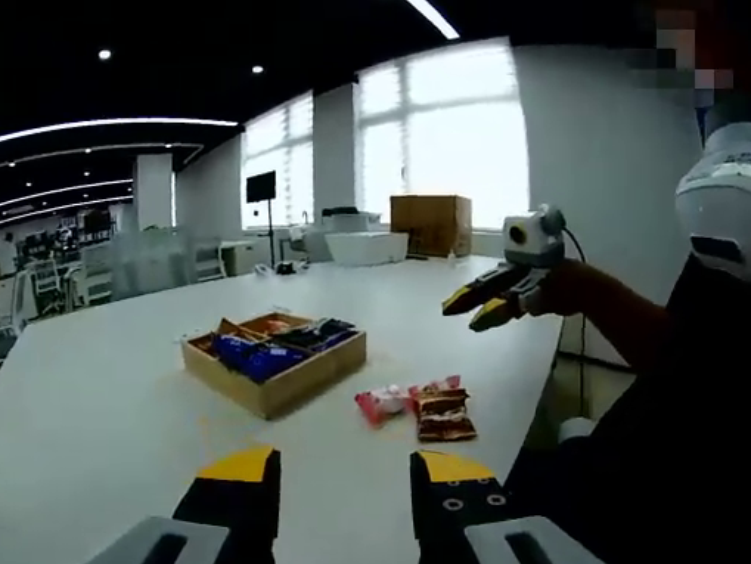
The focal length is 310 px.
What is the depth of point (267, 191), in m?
3.468
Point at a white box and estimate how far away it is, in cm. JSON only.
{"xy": [350, 248], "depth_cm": 146.4}
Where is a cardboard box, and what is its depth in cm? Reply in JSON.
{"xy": [435, 222], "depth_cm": 178.3}
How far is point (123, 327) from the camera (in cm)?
63.3
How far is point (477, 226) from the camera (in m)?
2.317
